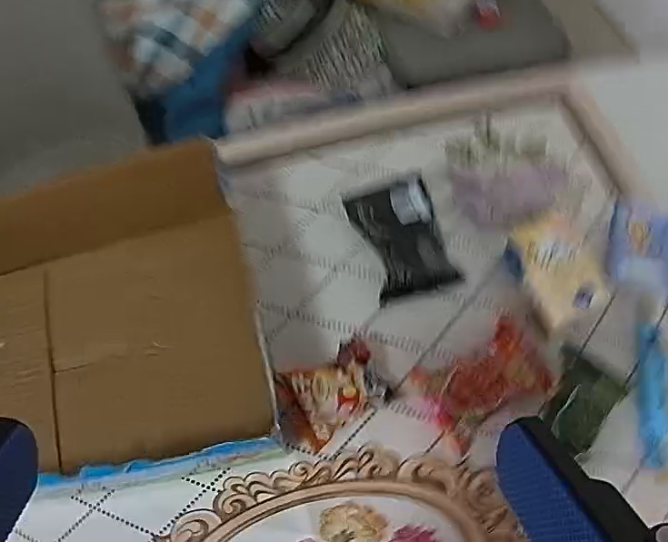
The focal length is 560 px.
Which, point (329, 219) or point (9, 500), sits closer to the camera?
point (9, 500)

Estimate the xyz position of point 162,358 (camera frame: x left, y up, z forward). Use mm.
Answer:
(152, -79, 476)

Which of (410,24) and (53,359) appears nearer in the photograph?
(53,359)

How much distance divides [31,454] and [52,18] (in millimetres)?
859

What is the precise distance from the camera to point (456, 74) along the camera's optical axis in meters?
1.035

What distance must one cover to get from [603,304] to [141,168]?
44.8cm

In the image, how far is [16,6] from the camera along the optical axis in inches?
27.54

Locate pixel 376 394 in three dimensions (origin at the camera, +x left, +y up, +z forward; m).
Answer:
(-0.036, -0.100, 0.445)

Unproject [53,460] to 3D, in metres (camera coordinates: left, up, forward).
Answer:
(0.247, -0.173, 0.433)

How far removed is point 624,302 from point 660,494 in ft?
0.619

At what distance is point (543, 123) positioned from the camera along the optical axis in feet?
1.940

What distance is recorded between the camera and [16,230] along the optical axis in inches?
18.34

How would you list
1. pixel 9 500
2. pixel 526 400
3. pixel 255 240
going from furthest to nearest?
pixel 255 240 → pixel 526 400 → pixel 9 500

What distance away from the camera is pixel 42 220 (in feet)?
1.533

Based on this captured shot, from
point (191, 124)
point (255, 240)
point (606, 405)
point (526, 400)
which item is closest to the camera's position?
point (606, 405)

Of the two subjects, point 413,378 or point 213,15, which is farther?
point 213,15

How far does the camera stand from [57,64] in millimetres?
798

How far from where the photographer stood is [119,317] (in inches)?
19.45

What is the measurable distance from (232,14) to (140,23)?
0.553 ft

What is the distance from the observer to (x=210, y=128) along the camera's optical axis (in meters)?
1.064

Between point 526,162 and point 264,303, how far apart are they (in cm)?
31.5

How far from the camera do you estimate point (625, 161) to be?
22.38 inches

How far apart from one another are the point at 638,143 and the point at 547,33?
23.86 inches
